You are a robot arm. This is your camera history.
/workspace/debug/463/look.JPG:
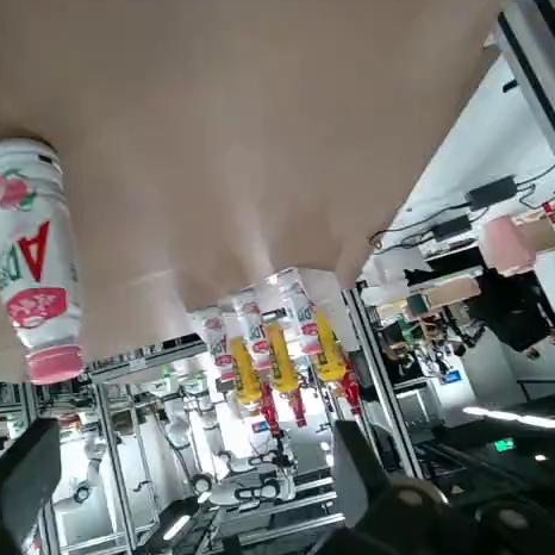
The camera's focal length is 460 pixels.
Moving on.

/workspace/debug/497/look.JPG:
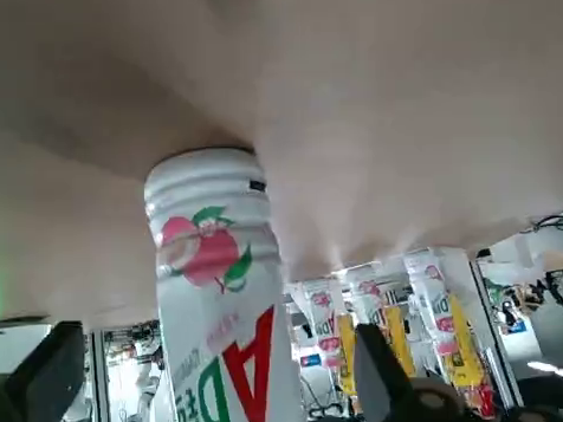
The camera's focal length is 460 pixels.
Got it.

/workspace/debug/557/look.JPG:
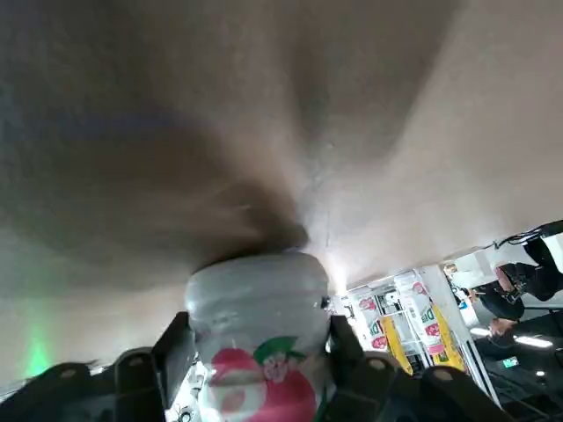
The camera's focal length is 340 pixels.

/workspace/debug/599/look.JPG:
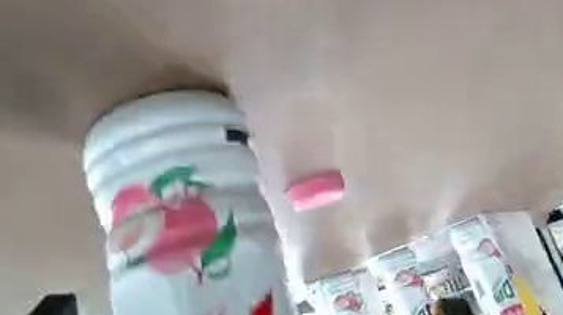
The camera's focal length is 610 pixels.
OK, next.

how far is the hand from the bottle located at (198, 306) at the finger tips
45 millimetres
